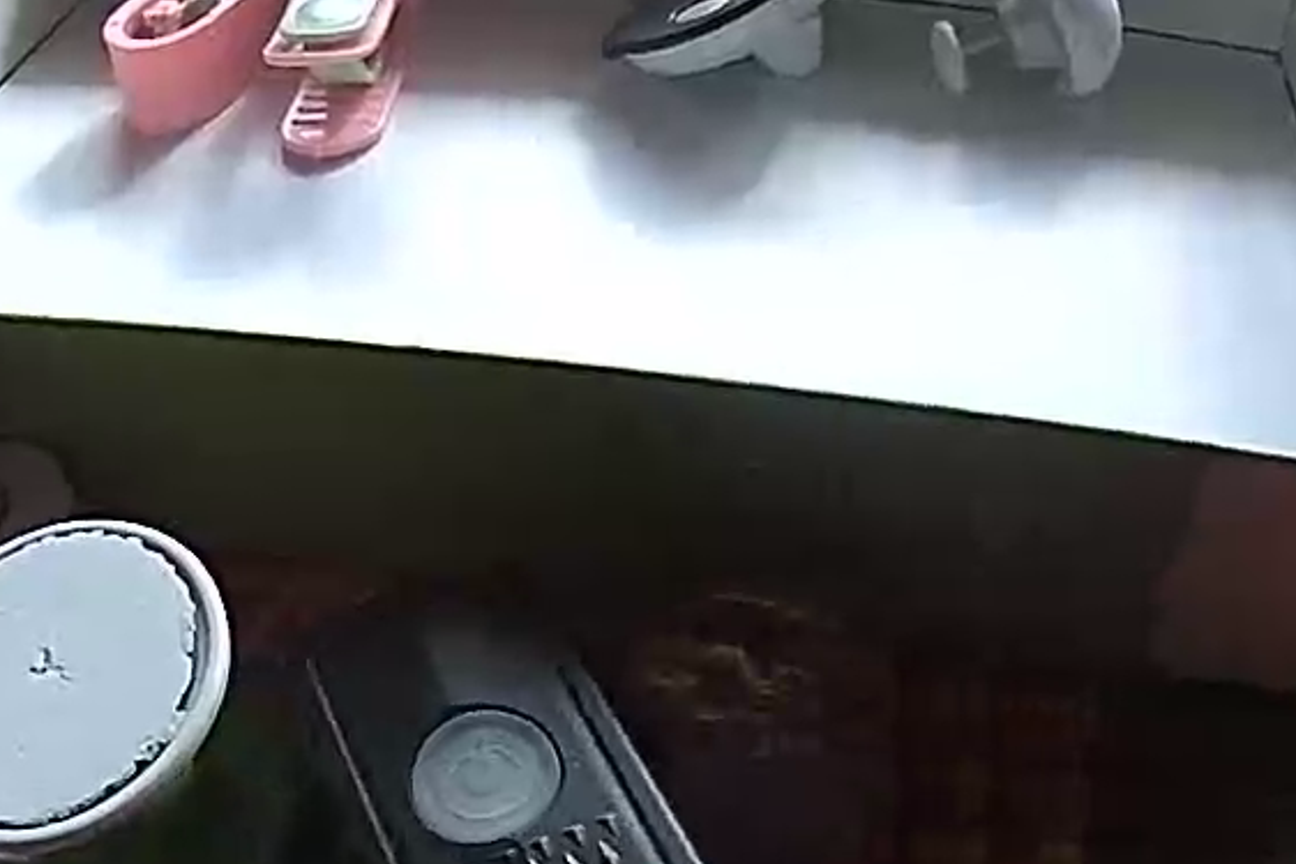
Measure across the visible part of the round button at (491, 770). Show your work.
Actual span ≈ 1.3 cm
Edges: (431, 831), (537, 725)
Apparent span = √((537 − 431)² + (831 − 725)²) = 150 px
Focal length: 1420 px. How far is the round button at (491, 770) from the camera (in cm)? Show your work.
Depth = focal length × actual span / apparent span = 1420 × 1.3 / 150 = 12.3 cm
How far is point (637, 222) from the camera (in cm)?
19.9
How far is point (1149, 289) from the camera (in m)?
0.187
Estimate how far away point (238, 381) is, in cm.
14.0
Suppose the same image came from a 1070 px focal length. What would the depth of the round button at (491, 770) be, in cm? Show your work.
Depth = focal length × actual span / apparent span = 1070 × 1.3 / 150 = 9.3 cm
